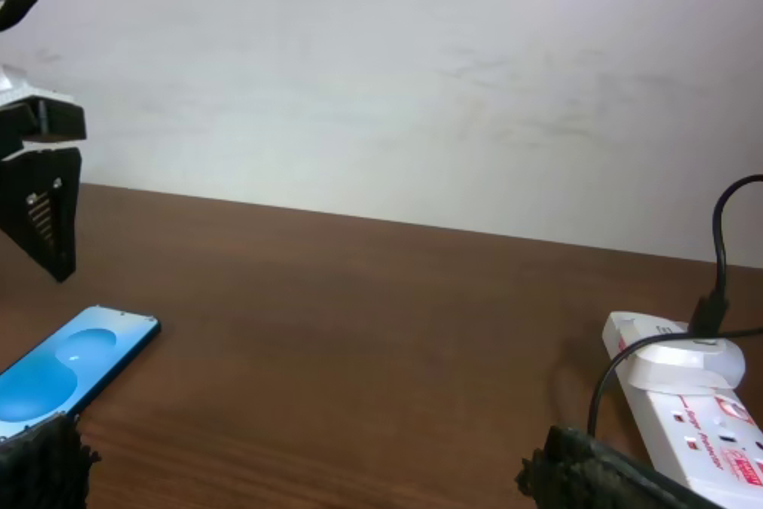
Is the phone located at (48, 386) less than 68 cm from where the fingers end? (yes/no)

Yes

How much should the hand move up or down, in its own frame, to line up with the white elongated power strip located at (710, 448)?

14.2 cm down

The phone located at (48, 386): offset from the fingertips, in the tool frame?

18.7 cm to the left, 14.4 cm down, 19.7 cm forward

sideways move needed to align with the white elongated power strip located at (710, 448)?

23.1 cm to the right

